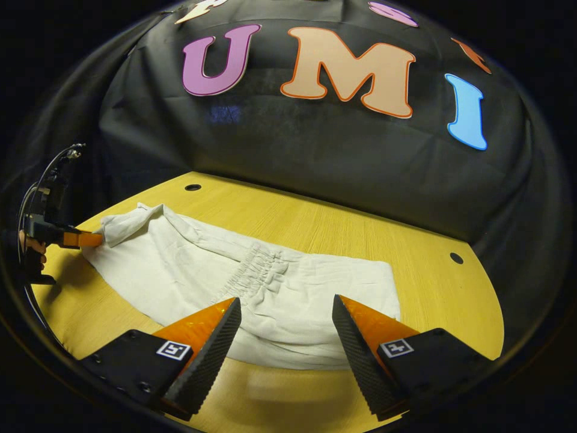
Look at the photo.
Operator: The trousers @ (237, 282) or the bench @ (428, 294), which one's closer?
A) the bench
B) the trousers
Robot: B
Operator: Give me the direct distance from the bench @ (428, 294) to the trousers @ (237, 282).
A) 25.0 cm
B) 36.6 cm
Robot: B
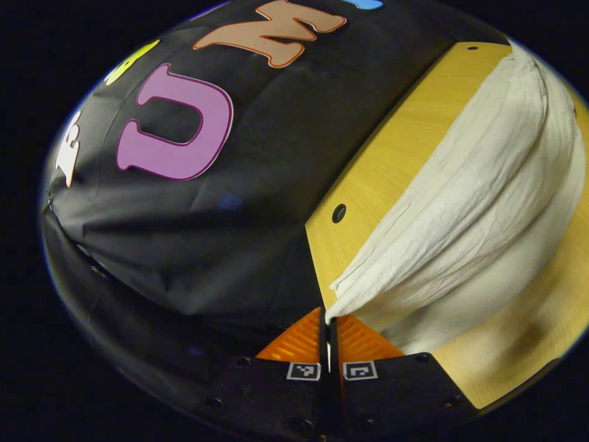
Operator: The surface at (298, 180) or the surface at (383, 345), which one's closer?
A) the surface at (383, 345)
B) the surface at (298, 180)
Robot: A
Operator: Give me the direct distance from the surface at (319, 358) to the surface at (232, 150).
A) 50.3 cm
B) 34.6 cm
Robot: A
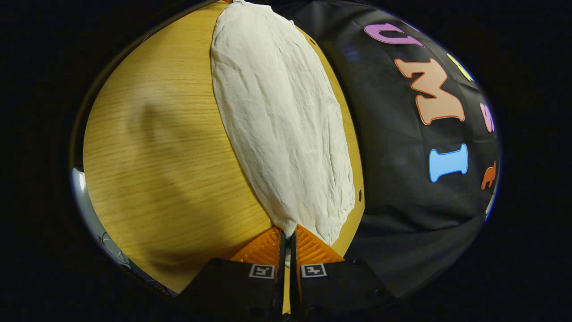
Operator: The surface at (368, 185) or the surface at (165, 158), which one's closer?
A) the surface at (165, 158)
B) the surface at (368, 185)
Robot: A
Operator: Give me the direct distance from the surface at (275, 210) to the surface at (362, 183).
A) 89.6 cm
B) 63.5 cm
C) 126.6 cm
Robot: B
